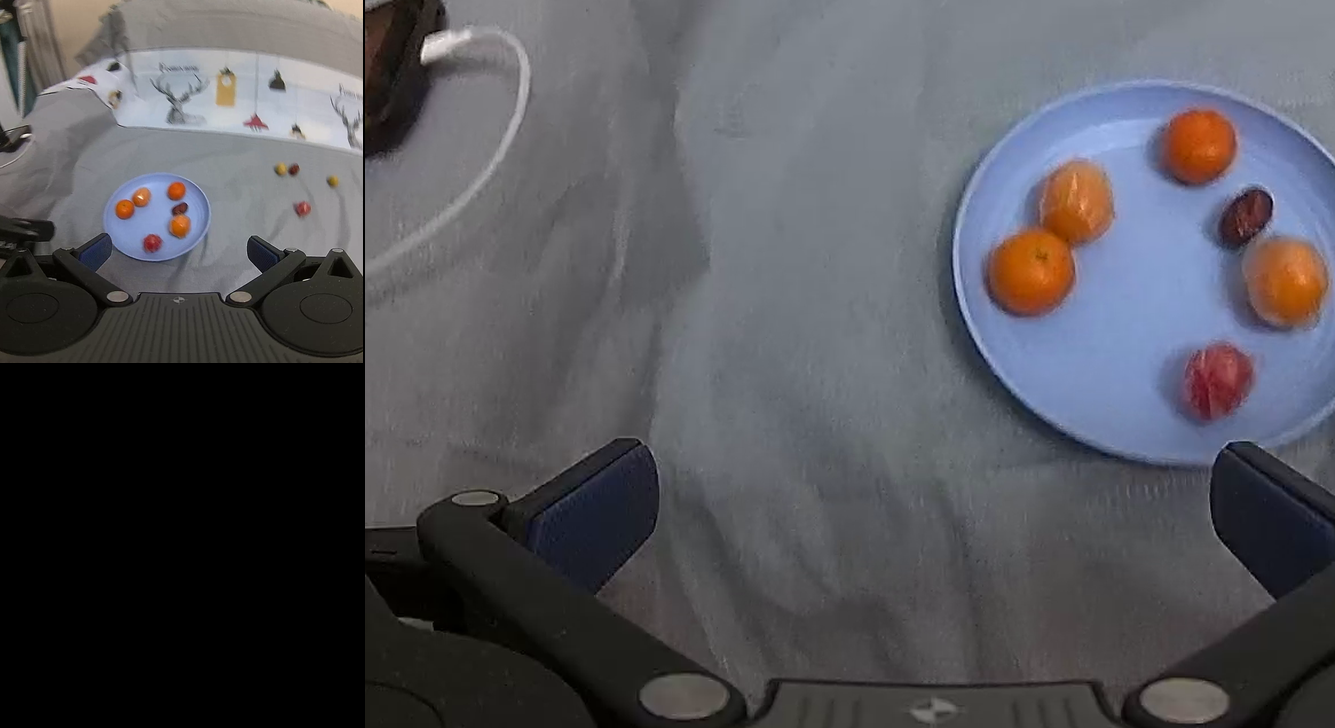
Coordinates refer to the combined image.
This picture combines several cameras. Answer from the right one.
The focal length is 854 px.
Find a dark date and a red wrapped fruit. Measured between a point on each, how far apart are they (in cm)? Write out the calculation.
Dark date: at (1246, 216), depth ≈ 38.3 cm
Red wrapped fruit: at (1216, 381), depth ≈ 33.3 cm
Difference in the image plane ≈ 7.6 cm
Depth difference = 38.3 − 33.3 = 5.0 cm
Distance = √(difference in the image plane² + depth difference²) = √(7.6² + 5.0²) = 9.1 cm
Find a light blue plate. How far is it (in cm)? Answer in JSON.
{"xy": [1149, 428], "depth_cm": 34.6}
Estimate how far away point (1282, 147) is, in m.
0.40
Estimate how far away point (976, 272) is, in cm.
38.4
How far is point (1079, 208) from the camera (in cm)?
38.4
